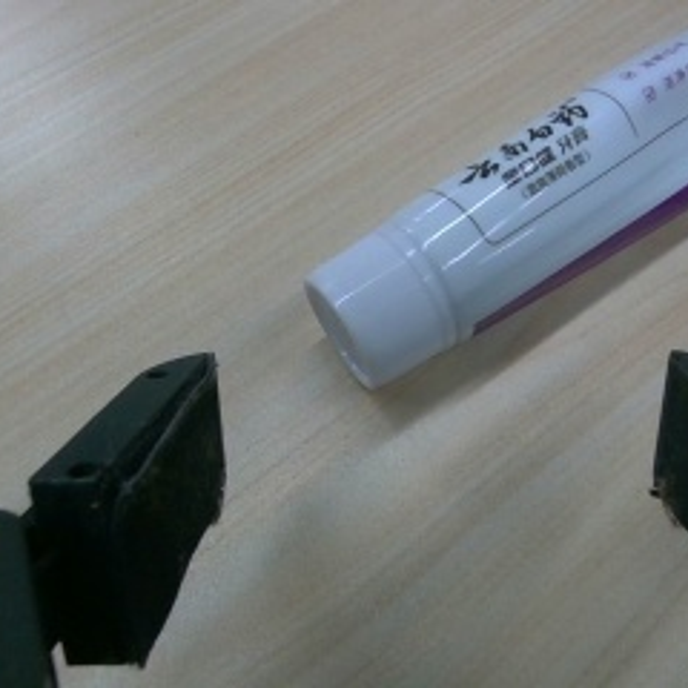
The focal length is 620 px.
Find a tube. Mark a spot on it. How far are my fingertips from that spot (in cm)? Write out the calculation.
Where the fingertips would meet: pixel (445, 385), depth: about 11.4 cm
Tube: pixel (634, 150), depth: about 13.1 cm
Forward = object depth - fingertip depth = 13.1 - 11.4 = 1.7 cm
Right of the fingertips: about 4.2 cm
Down from the fingertips: about -4.9 cm
Total distance = sqrt(forward^2 + right^2 + down^2) = sqrt(1.7^2 + 4.2^2 + (-4.9)^2) = 6.7 cm
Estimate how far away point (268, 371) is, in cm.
13.7
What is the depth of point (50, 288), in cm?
14.9
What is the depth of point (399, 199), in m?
0.158
